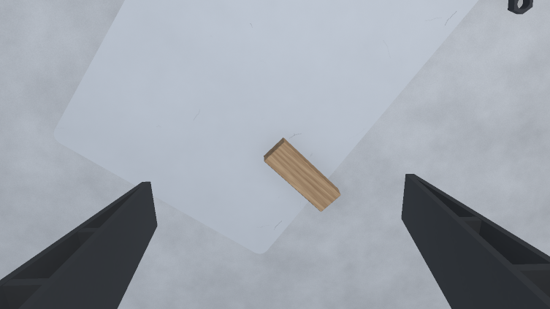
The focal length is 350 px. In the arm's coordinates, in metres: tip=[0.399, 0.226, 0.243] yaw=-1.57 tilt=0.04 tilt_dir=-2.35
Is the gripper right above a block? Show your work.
Block: at (302, 174)
Where the gripper would land: (268, 77)
Offset right in the image ~ 0.029 m
Offset up in the image ~ -0.094 m
Image right, in the arm's axes = (cos(yaw), sin(yaw)) = (cos(-1.57), sin(-1.57)) = (0.001, -1.000)
Image up, in the arm's axes = (-sin(yaw), cos(yaw)) = (1.000, 0.001)
Move = offset right * image right + offset up * image up = 0.029 * (0.001, -1.000) + (-0.094) * (1.000, 0.001) = (-0.094, -0.029) m
Target = tip + move = (0.399, 0.226) + (-0.094, -0.029) = (0.305, 0.197) m
Distance to move = sqrt((-0.094)**2 + (-0.029)**2) = 0.098 m
Lined up (within 0.02 m)? 0.098 >= 0.02, so no
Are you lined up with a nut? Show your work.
Nut: at (525, 4)
Where the gripper would land: (268, 77)
Offset right in the image ~ 0.226 m
Offset up in the image ~ 0.055 m
Image right, in the arm's axes = (cos(yaw), sin(yaw)) = (cos(-1.57), sin(-1.57)) = (0.001, -1.000)
Image up, in the arm's axes = (-sin(yaw), cos(yaw)) = (1.000, 0.001)
Move = offset right * image right + offset up * image up = 0.226 * (0.001, -1.000) + 0.055 * (1.000, 0.001) = (0.055, -0.226) m
Target = tip + move = (0.399, 0.226) + (0.055, -0.226) = (0.454, 0.000) m
Distance to move = sqrt(0.055**2 + (-0.226)**2) = 0.233 m
Lined up (within 0.02 m)? 0.233 >= 0.02, so no
